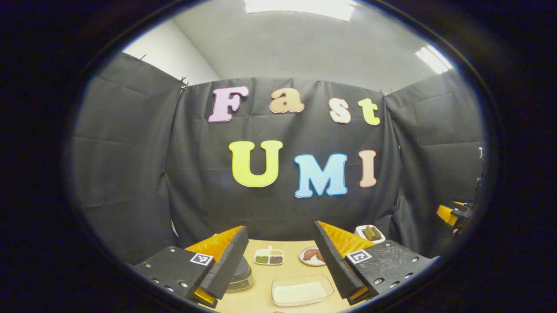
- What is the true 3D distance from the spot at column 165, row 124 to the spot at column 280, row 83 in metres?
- Roughly 1.017 m in a straight line.
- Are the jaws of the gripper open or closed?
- The jaws of the gripper are open.
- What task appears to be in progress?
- The gripper appears to be positioned to handle the dishes and containers on the table.
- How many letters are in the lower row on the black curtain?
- Three letters
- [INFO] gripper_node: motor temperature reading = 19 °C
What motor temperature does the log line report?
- The log line reports a motor temperature of 19 °C.
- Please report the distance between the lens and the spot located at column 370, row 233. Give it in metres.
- The camera is 0.536 m from the spot located at column 370, row 233.
